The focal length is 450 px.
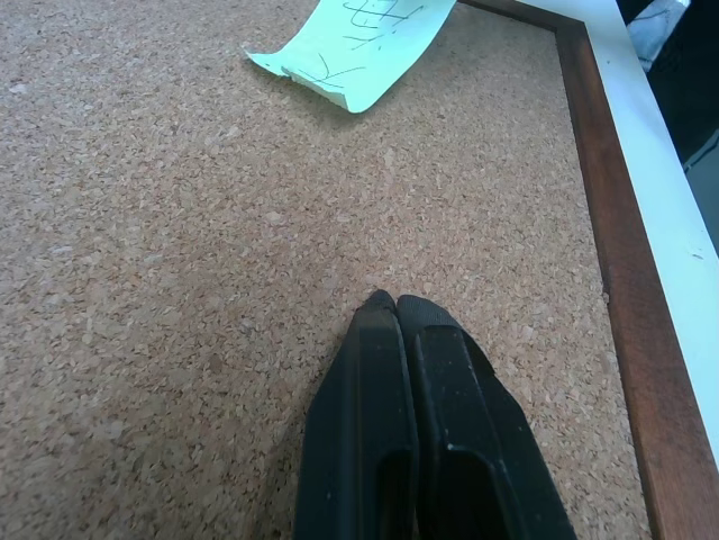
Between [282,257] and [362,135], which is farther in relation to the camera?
[362,135]

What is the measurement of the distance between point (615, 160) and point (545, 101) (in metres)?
0.040

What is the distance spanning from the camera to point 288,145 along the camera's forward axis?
0.441ft

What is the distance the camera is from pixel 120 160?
0.117 metres

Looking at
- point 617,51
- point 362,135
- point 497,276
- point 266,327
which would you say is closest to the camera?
point 266,327

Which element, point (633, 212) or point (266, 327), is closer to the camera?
point (266, 327)

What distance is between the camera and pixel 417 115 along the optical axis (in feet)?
0.521

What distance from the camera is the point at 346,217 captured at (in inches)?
4.81

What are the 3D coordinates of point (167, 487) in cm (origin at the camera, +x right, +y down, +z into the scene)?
(-3.3, 3.8, 7.7)

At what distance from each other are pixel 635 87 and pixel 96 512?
292mm

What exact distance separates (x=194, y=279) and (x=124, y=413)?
0.032 metres

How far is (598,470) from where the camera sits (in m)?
0.095

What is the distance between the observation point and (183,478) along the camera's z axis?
3.07 inches

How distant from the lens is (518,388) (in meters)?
0.102

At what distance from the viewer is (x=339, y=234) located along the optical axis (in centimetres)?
11.8

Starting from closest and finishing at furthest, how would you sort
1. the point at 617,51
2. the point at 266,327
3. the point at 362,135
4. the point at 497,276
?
the point at 266,327, the point at 497,276, the point at 362,135, the point at 617,51

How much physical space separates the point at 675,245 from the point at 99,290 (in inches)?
7.14

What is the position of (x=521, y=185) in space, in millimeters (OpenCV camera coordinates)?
(55, -30, 148)

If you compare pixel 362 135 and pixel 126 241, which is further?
pixel 362 135

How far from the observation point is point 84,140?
11.9 cm

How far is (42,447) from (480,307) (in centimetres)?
9.7

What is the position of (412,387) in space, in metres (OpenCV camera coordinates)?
(0.008, 0.018, 0.069)
